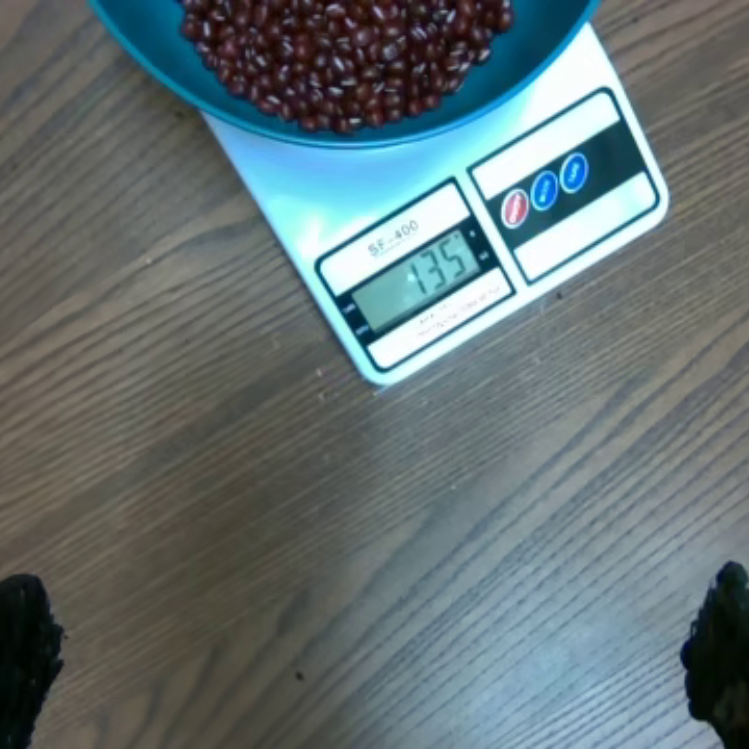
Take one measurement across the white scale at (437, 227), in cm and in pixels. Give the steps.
Real span: about 15.3 cm
Opposite edges: (292, 258), (611, 67)
Apparent span = sqrt((611 - 292)^2 + (258 - 67)^2) = 372 px
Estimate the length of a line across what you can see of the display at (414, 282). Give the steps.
Real span: about 5.3 cm
Opposite edges: (362, 315), (470, 248)
Apparent span = sqrt((470 - 362)^2 + (315 - 248)^2) = 127 px
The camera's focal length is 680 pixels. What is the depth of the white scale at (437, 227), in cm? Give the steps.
Distance from the camera = focal length * real span / apparent span = 680 * 15.3 / 372 = 28.0 cm
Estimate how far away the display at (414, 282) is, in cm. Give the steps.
Distance from the camera = focal length * real span / apparent span = 680 * 5.3 / 127 = 28.4 cm
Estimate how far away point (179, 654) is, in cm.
31.3
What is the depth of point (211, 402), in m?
0.30
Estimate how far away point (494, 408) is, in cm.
31.0
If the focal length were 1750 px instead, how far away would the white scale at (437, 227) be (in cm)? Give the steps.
Distance from the camera = focal length * real span / apparent span = 1750 * 15.3 / 372 = 72.0 cm
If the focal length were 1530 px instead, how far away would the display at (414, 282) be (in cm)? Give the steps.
Distance from the camera = focal length * real span / apparent span = 1530 * 5.3 / 127 = 63.9 cm
